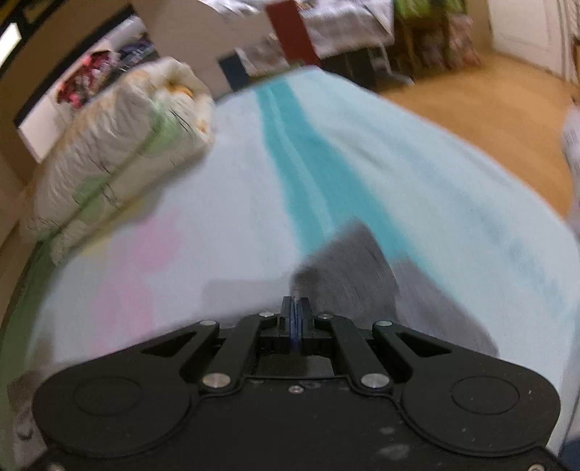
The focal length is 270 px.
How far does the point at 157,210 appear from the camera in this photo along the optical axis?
0.48 m

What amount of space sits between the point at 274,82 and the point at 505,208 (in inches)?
31.91

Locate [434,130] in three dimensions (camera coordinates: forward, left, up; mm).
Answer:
(335, -202, 159)

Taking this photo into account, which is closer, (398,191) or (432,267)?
(432,267)

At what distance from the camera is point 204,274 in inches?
12.24

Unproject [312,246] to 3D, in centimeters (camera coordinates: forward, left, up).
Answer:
(27.7, -1.6, -0.8)

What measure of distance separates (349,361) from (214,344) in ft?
0.14

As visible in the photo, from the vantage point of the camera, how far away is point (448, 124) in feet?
2.94

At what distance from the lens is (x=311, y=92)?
60.9cm

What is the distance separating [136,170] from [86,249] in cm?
24.2

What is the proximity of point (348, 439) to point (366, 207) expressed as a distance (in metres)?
0.26

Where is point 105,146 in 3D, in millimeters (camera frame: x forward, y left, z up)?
(486, 449, 219)

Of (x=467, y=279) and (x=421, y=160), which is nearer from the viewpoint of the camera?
(x=467, y=279)

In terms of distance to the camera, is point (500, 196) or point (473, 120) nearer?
point (500, 196)

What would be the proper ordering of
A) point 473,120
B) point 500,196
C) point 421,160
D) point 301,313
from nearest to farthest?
point 301,313 < point 500,196 < point 421,160 < point 473,120

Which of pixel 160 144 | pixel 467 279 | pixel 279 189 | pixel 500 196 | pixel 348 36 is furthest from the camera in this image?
pixel 348 36

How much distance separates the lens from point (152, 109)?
18.73 inches

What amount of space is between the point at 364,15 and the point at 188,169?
1.15 m

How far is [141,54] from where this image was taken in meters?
0.95

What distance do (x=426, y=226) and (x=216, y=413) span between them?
246 millimetres

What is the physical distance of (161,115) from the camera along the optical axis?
0.51 metres

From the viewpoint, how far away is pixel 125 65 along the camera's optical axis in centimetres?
95.5

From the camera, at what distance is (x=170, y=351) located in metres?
0.07
